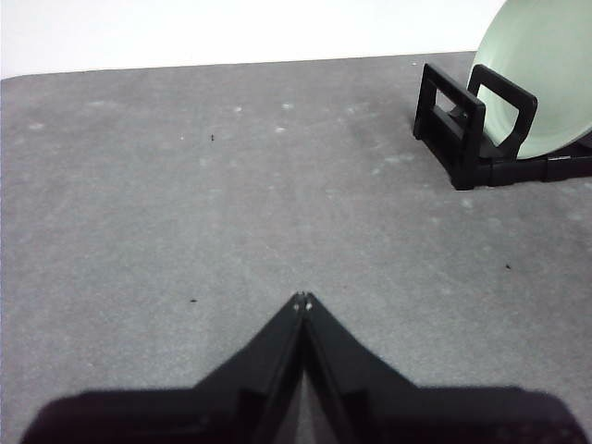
Q1. What distance is the surface at (72, 79) from the camera at? A rough figure will do.
A1. It's roughly 62 cm from the lens.

Q2. Tell me how far it is between the surface at (348, 43) and the surface at (567, 77). A rough figure will do.
A2. The distance is about 39 cm.

Q3. Distance, the surface at (358, 231) to the surface at (150, 100)? A rough figure will do.
A3. Close to 37 cm.

Q4. Measure how far the surface at (307, 403) and the surface at (72, 79) are from each other. A rough figure will do.
A4. approx 62 cm

Q5. In this photo, does the surface at (348, 43) lie less than 40 cm from the point the shot was taken from?
A5. No

